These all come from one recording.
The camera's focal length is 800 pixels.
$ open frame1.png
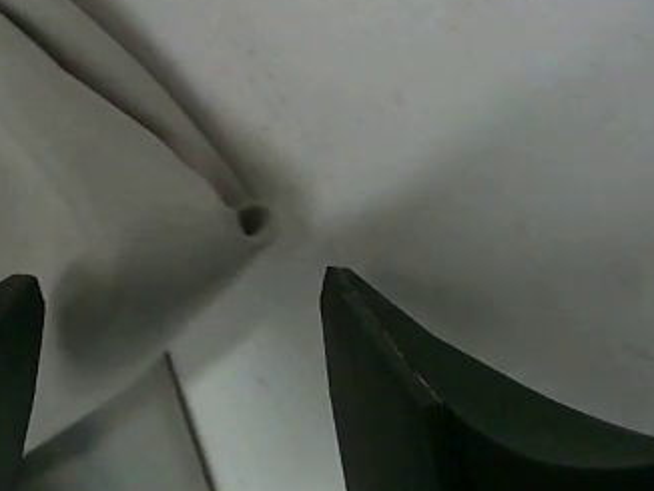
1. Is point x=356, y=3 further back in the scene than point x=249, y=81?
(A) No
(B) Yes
A
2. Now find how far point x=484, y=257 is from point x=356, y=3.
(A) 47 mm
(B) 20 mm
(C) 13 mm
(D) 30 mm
A
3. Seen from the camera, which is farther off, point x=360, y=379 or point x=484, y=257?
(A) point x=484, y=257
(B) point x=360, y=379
A
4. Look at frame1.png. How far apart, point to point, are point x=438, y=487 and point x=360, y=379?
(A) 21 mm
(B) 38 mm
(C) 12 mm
B
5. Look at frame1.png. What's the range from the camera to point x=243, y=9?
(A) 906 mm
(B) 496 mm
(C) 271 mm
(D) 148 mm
D
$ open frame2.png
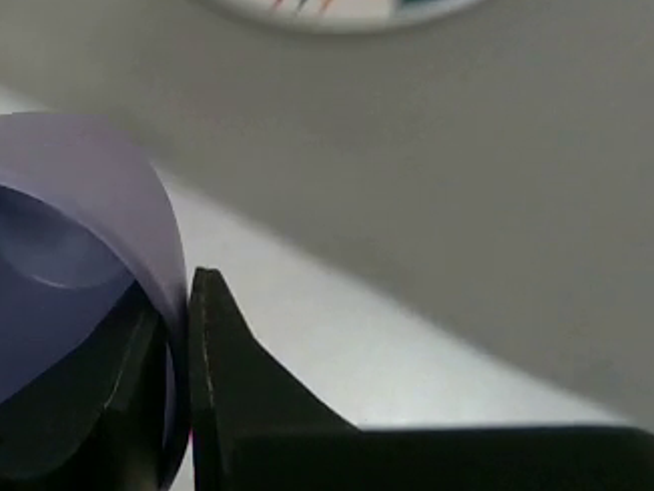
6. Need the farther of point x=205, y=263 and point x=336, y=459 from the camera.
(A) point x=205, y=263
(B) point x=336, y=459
A
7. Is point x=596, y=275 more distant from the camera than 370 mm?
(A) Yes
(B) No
B
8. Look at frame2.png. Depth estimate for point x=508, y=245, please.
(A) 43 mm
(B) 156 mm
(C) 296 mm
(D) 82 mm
C
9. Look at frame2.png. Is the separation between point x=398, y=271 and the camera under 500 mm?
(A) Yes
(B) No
A
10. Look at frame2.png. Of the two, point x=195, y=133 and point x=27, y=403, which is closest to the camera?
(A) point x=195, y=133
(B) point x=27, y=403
B
